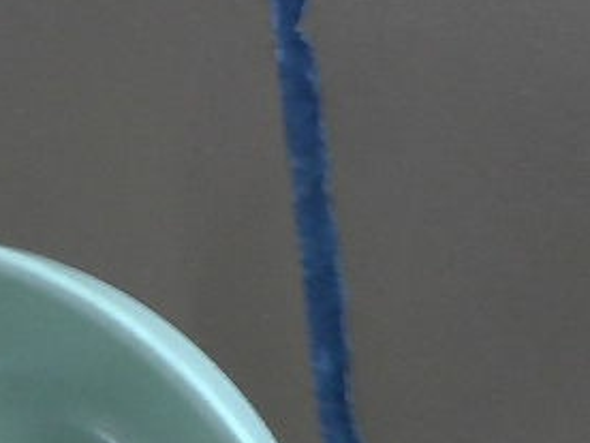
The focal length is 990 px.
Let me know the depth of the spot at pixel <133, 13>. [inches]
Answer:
10.0 in
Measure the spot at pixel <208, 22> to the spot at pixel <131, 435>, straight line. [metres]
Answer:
0.108 m
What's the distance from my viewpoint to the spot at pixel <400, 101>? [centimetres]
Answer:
24.6 cm
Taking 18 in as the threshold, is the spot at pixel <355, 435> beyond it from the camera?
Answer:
No
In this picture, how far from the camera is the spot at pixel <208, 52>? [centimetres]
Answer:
25.2 cm
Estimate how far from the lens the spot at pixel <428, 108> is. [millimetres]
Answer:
245 mm
